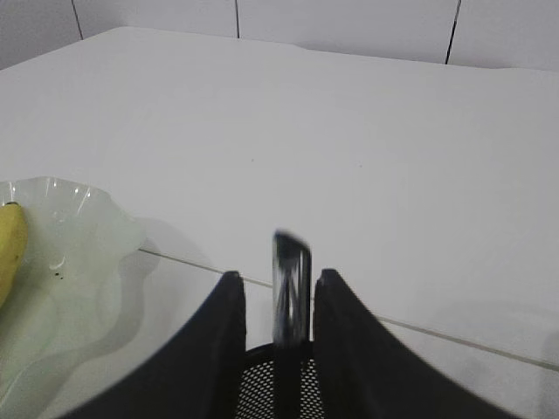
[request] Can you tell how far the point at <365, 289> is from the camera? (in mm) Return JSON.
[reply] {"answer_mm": 318}
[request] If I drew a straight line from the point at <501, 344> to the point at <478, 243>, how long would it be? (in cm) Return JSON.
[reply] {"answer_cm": 9.8}
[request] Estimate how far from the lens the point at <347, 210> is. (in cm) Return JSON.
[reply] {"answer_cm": 39.4}
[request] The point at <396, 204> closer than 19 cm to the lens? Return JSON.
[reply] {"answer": false}
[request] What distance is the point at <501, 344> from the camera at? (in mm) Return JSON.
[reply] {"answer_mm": 278}
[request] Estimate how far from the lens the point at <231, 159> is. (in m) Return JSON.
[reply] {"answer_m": 0.474}
